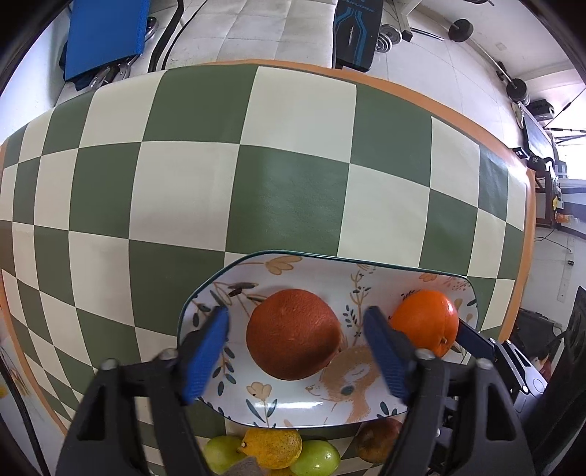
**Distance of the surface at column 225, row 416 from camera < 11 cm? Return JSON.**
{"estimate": false}

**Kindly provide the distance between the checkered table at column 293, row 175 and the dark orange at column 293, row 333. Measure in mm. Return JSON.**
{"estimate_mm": 102}

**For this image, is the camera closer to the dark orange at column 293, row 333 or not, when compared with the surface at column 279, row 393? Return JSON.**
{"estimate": true}

